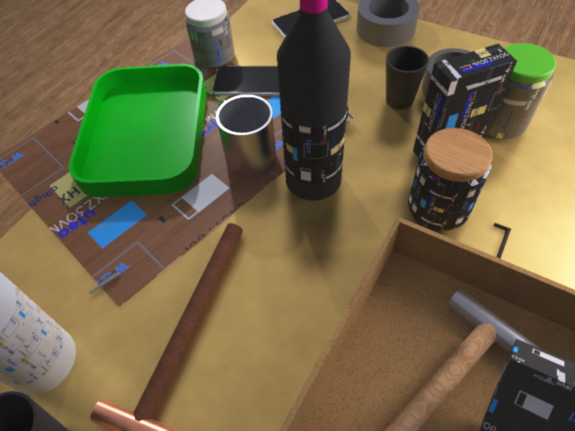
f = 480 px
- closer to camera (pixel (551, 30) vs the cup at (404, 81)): cup at (404, 81)
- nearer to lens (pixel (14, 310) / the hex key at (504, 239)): pixel (14, 310)
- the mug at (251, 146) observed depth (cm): 71.2
